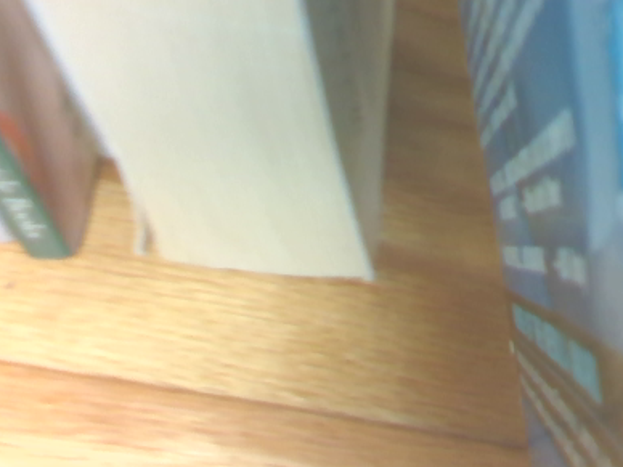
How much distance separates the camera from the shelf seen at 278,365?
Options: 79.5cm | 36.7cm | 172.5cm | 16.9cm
16.9cm
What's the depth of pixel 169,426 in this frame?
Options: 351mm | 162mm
162mm
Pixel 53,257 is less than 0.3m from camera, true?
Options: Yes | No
Yes
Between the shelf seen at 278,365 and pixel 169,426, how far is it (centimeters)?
2.0cm.
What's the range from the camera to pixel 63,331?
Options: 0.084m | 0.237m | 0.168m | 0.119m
0.168m
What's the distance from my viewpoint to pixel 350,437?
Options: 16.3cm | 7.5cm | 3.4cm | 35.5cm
16.3cm
